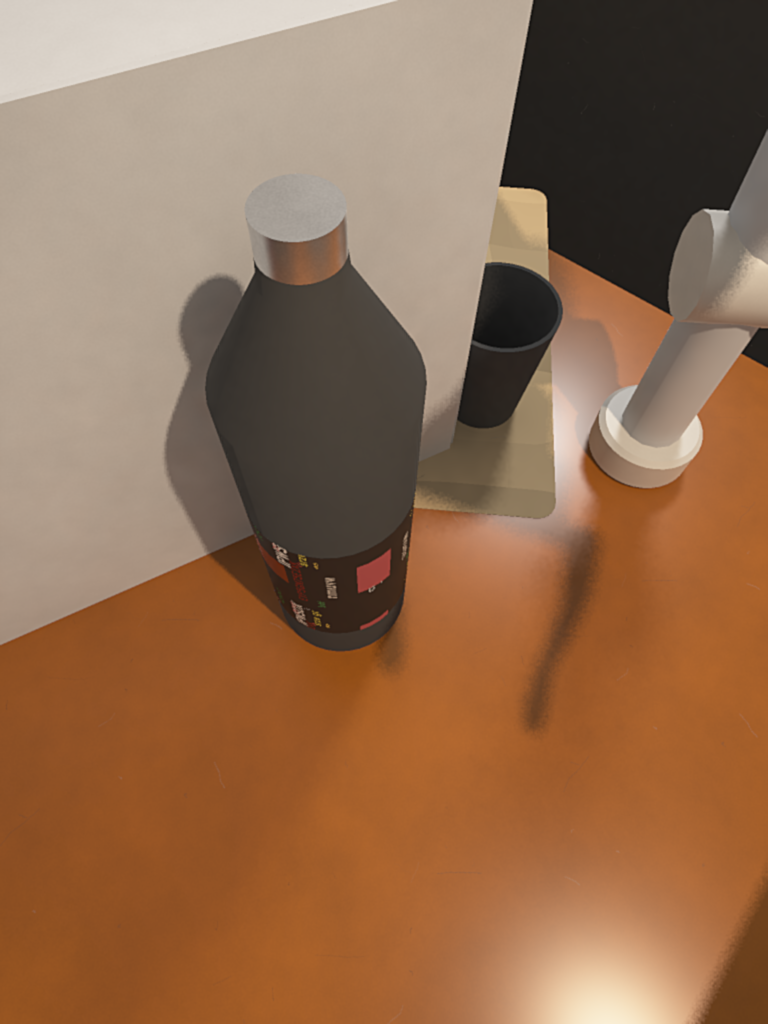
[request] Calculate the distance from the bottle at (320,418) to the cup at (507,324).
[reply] 0.325 meters.
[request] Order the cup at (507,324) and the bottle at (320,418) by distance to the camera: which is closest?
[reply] The bottle.
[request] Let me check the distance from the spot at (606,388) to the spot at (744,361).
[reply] 0.127 meters.
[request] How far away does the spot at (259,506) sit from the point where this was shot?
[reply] 0.287 meters.
